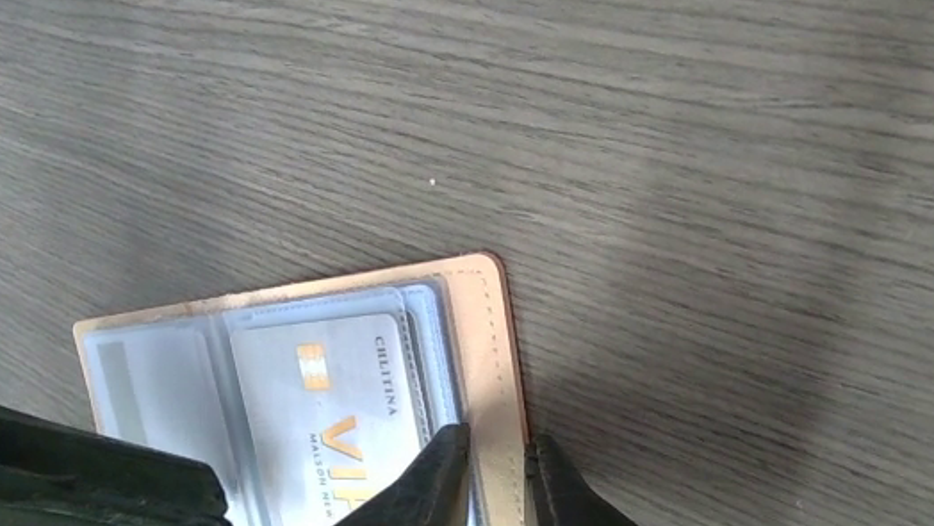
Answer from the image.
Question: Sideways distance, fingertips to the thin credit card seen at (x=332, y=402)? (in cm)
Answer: left: 4.0

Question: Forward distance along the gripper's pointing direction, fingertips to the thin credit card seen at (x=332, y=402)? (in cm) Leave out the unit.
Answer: 1.9

